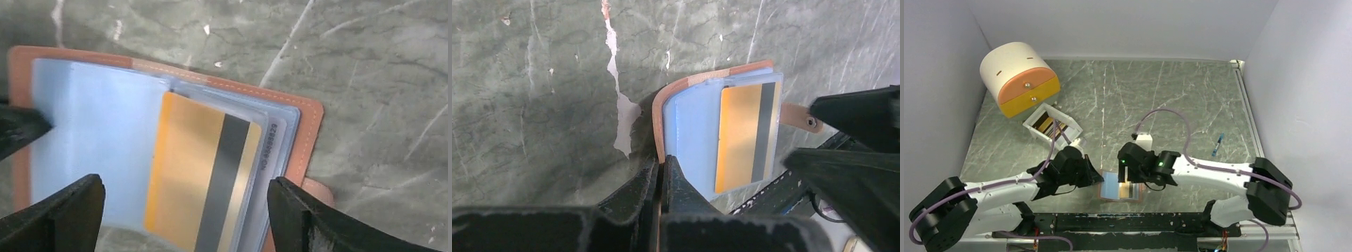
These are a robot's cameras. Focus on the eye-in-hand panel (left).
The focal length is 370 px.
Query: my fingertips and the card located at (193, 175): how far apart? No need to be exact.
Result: 4 centimetres.
